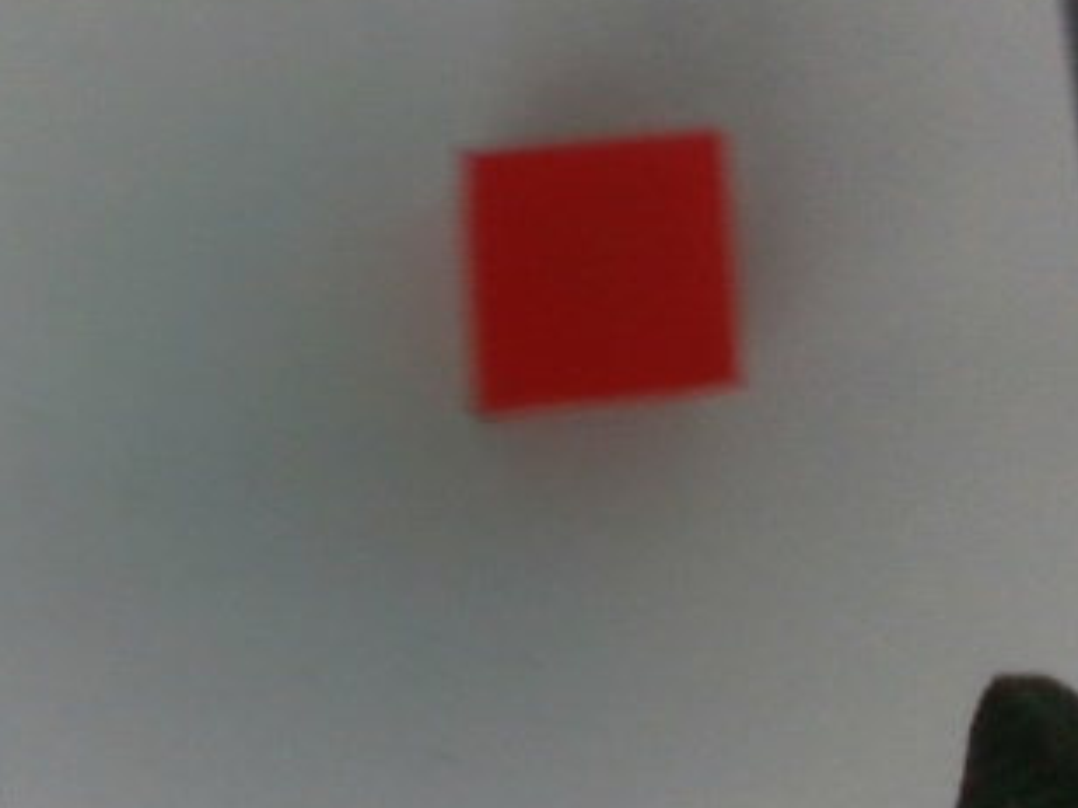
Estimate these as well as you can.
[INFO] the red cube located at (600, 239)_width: 1.9 inches
